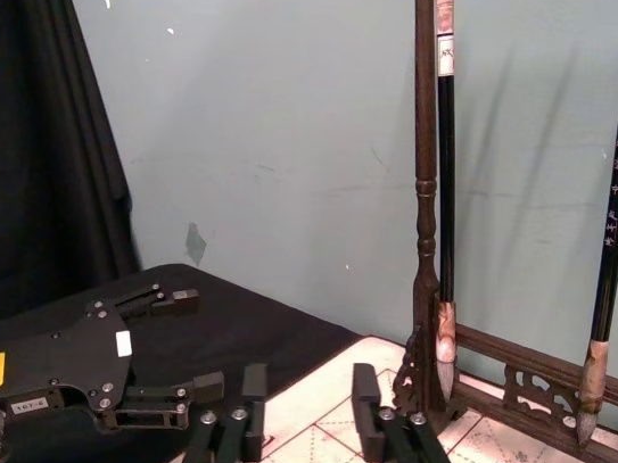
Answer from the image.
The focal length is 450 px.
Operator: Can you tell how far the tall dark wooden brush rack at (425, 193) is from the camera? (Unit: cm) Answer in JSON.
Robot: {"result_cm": 28.4}
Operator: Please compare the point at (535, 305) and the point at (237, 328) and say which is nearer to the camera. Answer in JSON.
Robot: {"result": "point at (535, 305)"}
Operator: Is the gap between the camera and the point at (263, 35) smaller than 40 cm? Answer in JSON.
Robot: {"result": false}
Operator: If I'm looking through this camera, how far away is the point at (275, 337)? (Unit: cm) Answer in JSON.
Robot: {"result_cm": 51.1}
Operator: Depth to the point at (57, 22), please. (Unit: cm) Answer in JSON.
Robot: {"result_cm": 74.2}
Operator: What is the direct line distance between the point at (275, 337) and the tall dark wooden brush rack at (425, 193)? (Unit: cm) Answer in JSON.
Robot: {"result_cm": 29.0}
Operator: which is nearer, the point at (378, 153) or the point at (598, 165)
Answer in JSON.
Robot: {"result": "point at (598, 165)"}
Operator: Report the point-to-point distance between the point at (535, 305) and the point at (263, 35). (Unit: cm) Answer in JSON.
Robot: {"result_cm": 38.0}
